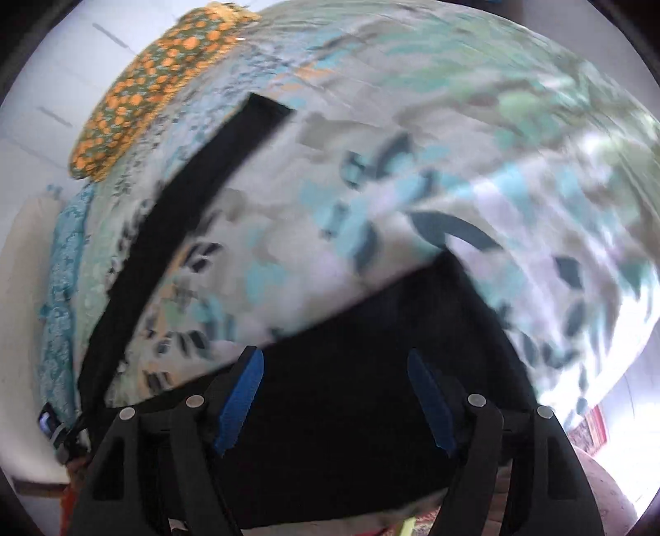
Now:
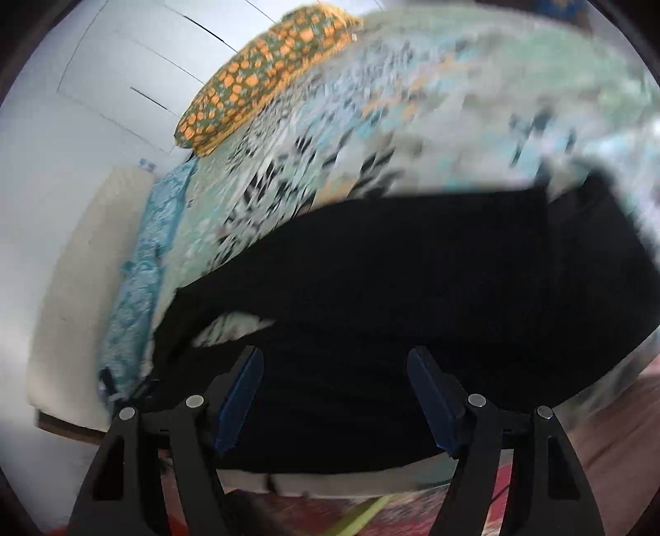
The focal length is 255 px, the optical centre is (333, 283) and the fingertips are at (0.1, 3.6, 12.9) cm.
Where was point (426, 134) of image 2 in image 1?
[247, 188]
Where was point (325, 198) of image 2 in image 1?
[167, 268]
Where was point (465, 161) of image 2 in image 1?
[276, 229]
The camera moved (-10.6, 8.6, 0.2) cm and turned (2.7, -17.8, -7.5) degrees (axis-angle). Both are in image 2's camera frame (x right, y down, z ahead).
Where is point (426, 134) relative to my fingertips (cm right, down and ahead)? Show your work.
In image 1: (247, 188)
Lens distortion: too large to triangulate
Estimated depth ≈ 24.9 cm
Right of the camera ≈ 11.0 cm
Down from the camera ≈ -17.7 cm
Offset = (right, down, depth) - fingertips = (11.0, -17.7, 24.9) - (0.1, 3.6, 12.9) = (10.9, -21.3, 12.0) cm
Between the fingers? no
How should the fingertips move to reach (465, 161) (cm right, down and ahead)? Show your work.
In image 1: (276, 229)
Lens distortion: too large to triangulate
Estimated depth ≈ 20.3 cm
Right of the camera ≈ 12.8 cm
Down from the camera ≈ -11.9 cm
Offset = (right, down, depth) - fingertips = (12.8, -11.9, 20.3) - (0.1, 3.6, 12.9) = (12.7, -15.5, 7.4) cm
Between the fingers? no
